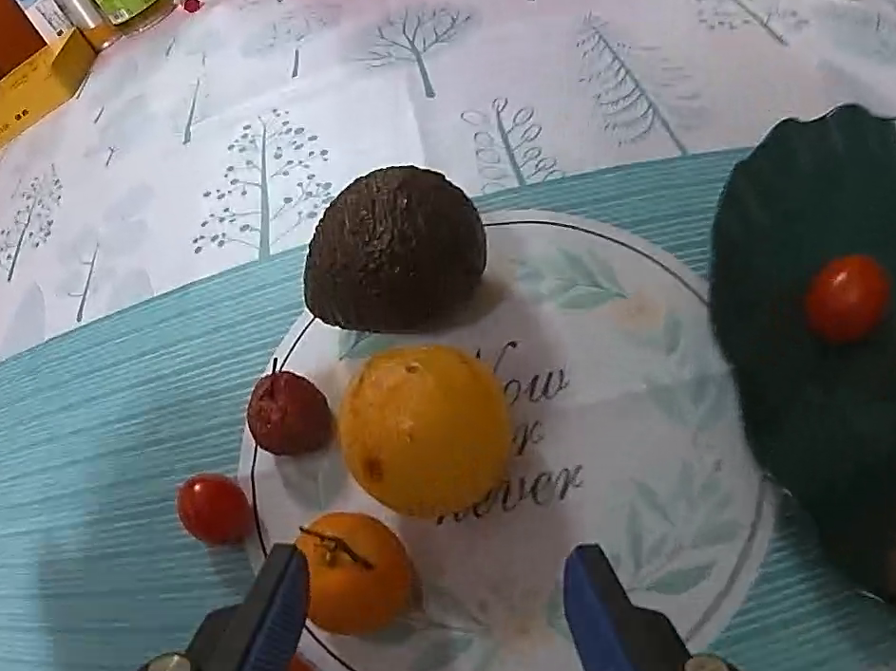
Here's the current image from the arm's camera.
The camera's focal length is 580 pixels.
### Checking: how far is the green bowl at (842,182) from my camera right now?
A: 31.3 cm B: 19.4 cm
B

### How wide does the hand have to open to take the dark avocado at (398,247)?
A: 12.2 cm B: 3.2 cm C: 1.6 cm D: 6.2 cm
D

### Estimate the camera's range to the dark avocado at (398,247).
A: 18.3 cm B: 32.5 cm
A

